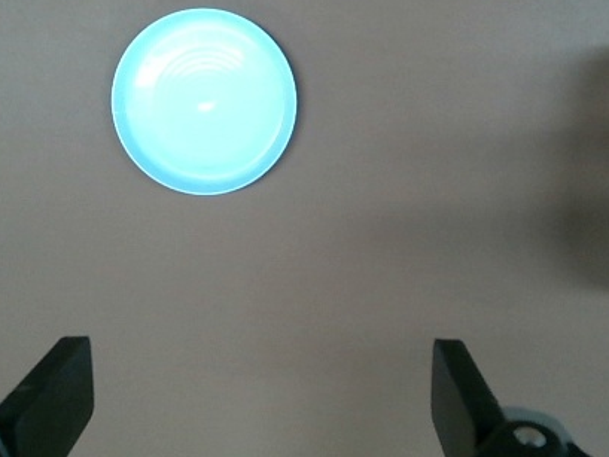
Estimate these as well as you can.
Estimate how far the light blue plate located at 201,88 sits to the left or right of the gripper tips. 88 mm to the left
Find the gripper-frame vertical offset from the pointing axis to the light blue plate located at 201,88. 91 mm up
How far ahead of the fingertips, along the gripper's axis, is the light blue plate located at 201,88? 431 mm
